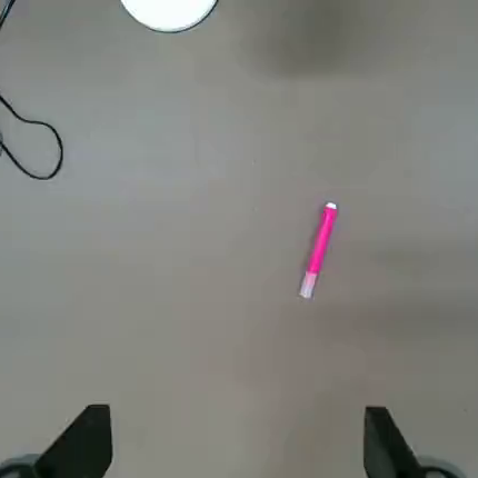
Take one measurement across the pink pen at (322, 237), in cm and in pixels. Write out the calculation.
True size ≈ 13.3 cm
Edges: (305, 296), (332, 203)
Size in the image = √((332 - 305)² + (296 - 203)²) = 97 px
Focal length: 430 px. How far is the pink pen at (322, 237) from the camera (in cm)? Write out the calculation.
Distance = focal length · true size / size in the image = 430 · 13.3 / 97 = 59.0 cm
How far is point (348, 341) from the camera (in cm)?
61.6
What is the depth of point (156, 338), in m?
0.626
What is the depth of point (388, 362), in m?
0.620
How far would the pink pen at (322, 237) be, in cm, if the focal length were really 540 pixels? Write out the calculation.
Distance = focal length · true size / size in the image = 540 · 13.3 / 97 = 74.0 cm
